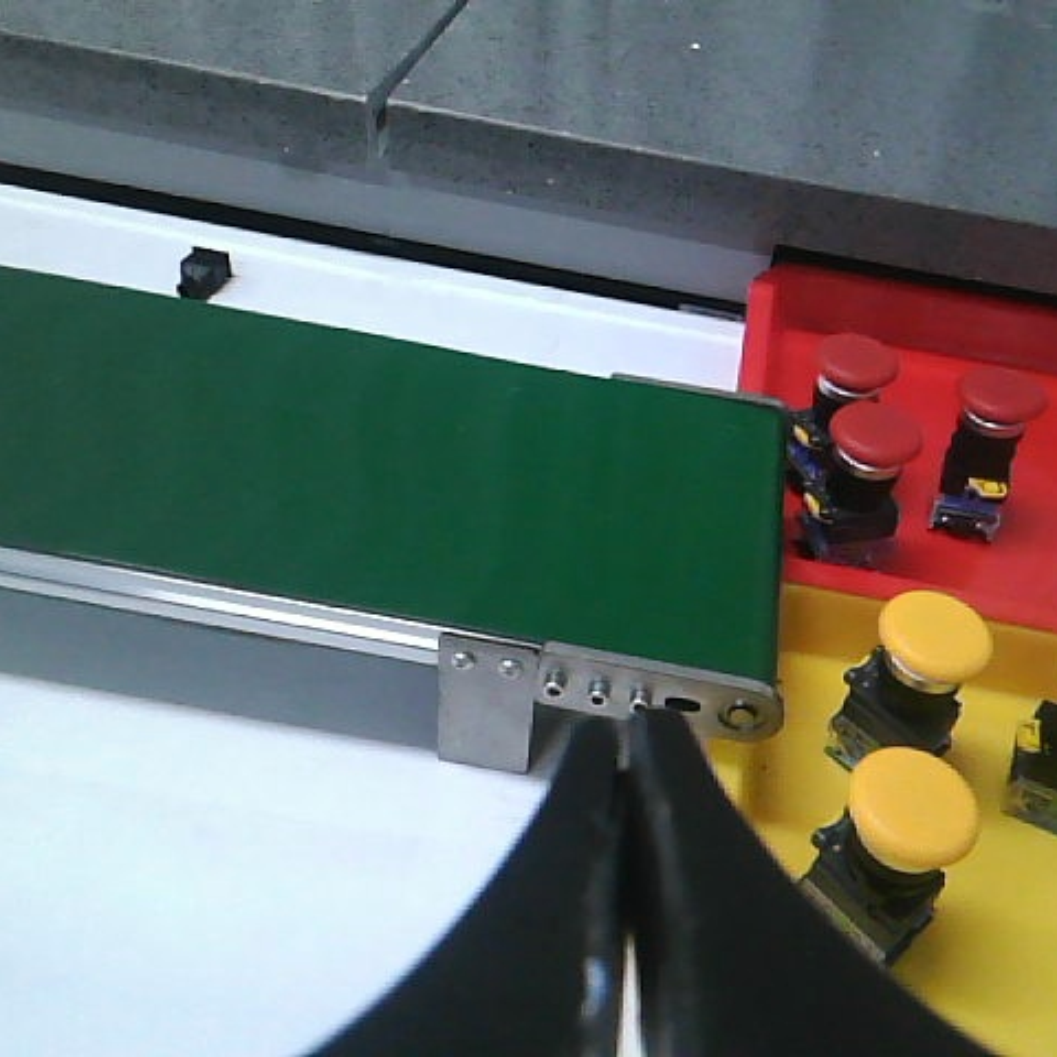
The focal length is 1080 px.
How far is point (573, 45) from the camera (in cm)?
65.9
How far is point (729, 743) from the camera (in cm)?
37.2
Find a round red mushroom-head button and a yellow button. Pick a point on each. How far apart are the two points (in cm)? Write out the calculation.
Round red mushroom-head button: at (1009, 397), depth ~ 46.7 cm
Yellow button: at (910, 804), depth ~ 31.0 cm
Difference across the image ~ 15.6 cm
Depth difference = 46.7 - 31.0 = 15.7 cm
Total distance = sqrt(difference across the image**2 + depth difference**2) = sqrt(15.6**2 + 15.7**2) = 22.1 cm
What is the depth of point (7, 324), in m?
0.438
